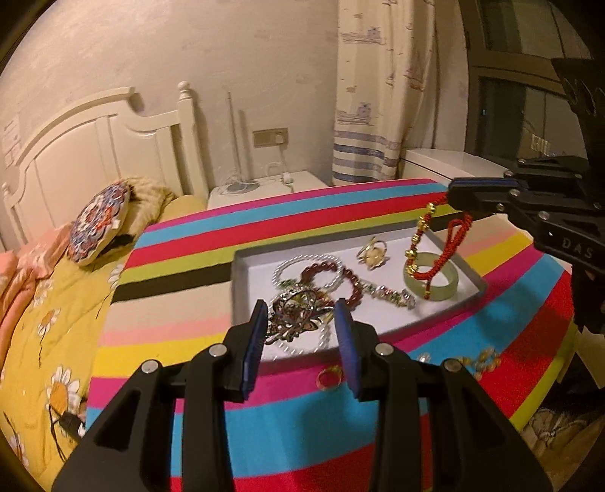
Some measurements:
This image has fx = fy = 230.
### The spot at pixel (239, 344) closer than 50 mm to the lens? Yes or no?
no

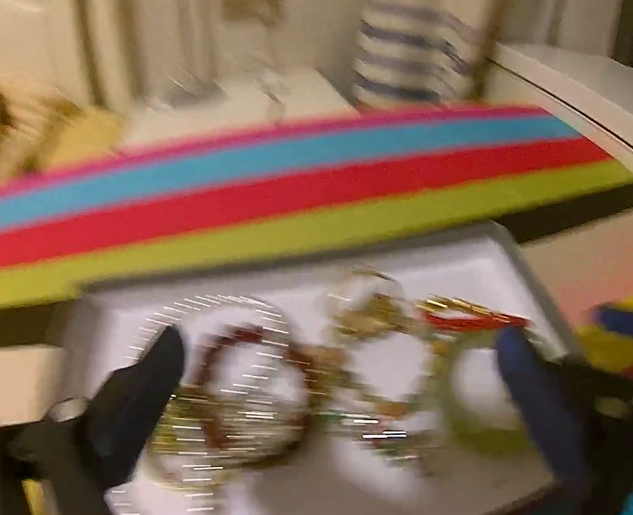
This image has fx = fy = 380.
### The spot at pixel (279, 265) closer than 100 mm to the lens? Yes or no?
no

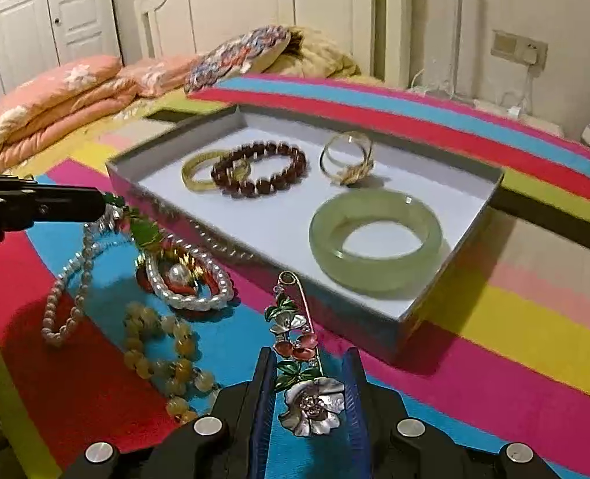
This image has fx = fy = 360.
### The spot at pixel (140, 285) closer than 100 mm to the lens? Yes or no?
no

